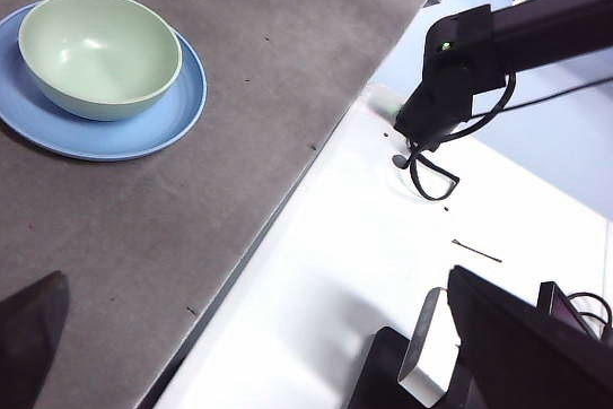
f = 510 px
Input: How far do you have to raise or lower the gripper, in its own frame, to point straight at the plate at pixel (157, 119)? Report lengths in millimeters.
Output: 64 mm down
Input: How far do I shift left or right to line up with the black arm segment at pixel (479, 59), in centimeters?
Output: 19.9 cm to the right
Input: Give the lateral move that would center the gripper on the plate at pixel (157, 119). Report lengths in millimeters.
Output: 99 mm to the left
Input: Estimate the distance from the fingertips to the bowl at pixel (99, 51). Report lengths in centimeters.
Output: about 43.9 cm
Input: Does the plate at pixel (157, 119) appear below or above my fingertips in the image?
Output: above
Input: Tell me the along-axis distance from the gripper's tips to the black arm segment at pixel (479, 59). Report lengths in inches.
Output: about 14.5 in
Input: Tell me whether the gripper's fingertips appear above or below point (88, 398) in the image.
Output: above
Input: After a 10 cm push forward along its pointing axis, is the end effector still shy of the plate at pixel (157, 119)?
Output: yes
